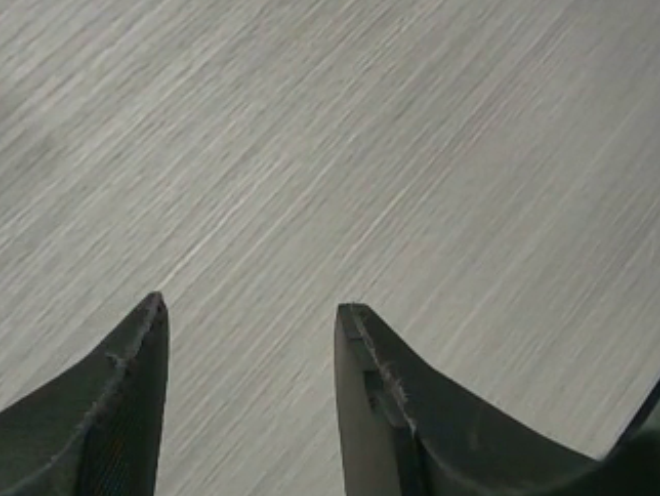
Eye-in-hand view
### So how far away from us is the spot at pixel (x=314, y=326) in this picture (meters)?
0.294 m.

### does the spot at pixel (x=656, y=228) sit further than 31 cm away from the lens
Yes.

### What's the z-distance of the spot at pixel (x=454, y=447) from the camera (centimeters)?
8.2 cm.

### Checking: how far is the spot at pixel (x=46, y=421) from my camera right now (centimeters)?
8.8 cm.

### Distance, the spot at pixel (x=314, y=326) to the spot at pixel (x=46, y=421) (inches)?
8.2 in.

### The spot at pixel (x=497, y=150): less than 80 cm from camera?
Yes.

